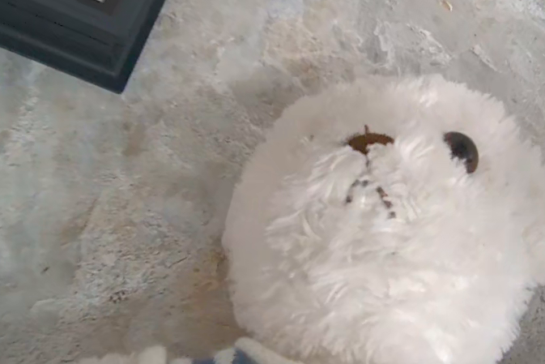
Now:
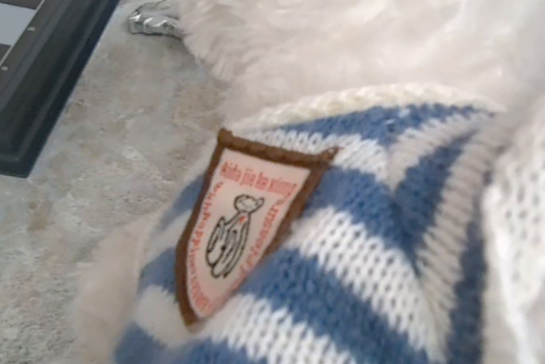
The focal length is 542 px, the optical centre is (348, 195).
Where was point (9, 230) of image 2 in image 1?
[105, 150]
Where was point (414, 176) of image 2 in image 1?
moved
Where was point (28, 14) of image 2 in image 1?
out of view
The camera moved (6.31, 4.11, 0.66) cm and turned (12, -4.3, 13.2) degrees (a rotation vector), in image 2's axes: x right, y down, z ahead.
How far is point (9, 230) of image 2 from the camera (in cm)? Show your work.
In image 1: (105, 150)
Lens distortion: small
Without the rotation = (105, 150) rotated by (-12, 4.3, -13.2) degrees = (158, 314)
Disparity in x = 158 - 9 = 149 px
Pixels from centre = 158 - 348 = -190 px
Depth = (focal length * move right - pixels from centre * move ahead) / disparity = (542 * 6.31 - (-190) * 0.66) / 149 = (3420.02 - (-125.4)) / 149 = 3545.42 / 149 = 23.8 cm
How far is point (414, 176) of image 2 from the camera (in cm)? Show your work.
In image 1: it moved, so can't triangulate
Depth: about 8.0 cm
